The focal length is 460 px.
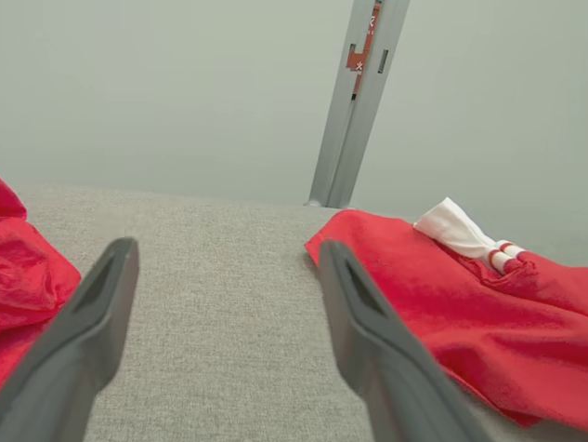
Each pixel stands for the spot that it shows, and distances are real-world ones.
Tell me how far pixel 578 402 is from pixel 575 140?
721 mm

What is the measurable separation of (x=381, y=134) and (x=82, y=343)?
2.494 feet

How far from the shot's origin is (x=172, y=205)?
427 millimetres

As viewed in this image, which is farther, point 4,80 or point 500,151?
point 500,151

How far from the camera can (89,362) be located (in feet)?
0.238

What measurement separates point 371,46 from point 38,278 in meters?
0.626

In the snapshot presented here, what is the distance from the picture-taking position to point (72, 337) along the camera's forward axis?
0.236 ft

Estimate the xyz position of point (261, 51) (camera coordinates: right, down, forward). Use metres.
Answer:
(-0.050, -0.255, 0.694)

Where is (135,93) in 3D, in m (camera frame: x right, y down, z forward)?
(-0.247, -0.201, 0.687)

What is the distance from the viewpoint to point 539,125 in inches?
32.81

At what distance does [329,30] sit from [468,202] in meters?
0.400

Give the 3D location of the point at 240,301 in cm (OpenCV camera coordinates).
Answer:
(-3.7, 5.6, 31.0)

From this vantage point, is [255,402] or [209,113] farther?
[209,113]

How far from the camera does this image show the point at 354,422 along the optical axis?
246mm

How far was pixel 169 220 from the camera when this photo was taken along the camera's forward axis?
1.313 ft

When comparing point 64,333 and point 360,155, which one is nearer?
point 64,333

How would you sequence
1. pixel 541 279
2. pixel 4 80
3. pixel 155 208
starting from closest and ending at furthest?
pixel 541 279 → pixel 155 208 → pixel 4 80

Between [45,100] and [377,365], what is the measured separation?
745 millimetres

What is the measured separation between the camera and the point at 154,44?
2.164ft

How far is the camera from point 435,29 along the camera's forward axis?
0.727 m

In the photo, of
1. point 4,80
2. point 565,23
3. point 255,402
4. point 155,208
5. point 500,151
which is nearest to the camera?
point 255,402

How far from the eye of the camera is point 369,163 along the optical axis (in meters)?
0.814

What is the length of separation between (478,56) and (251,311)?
633mm
